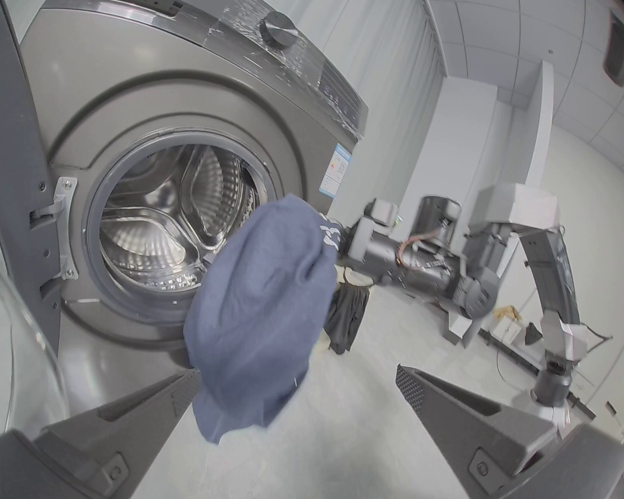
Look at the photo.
Give the depth of the hanging cloth @ (x=259, y=318) relative to the camera. Answer in a sentence. That's 6.6 inches.
If you measured straight from the spot at (x=331, y=384) to the hanging cloth @ (x=259, y=318) with a ruler, what would you get? Tell me briefly. 28.4 inches
In three-dimensional space, how far apart are the spot at (x=139, y=309) and the spot at (x=319, y=203)? Answer in a sentence. That's roughly 16.3 inches.
farther from camera: the spot at (x=446, y=154) or the spot at (x=319, y=203)? Answer in a sentence. The spot at (x=446, y=154) is deeper.
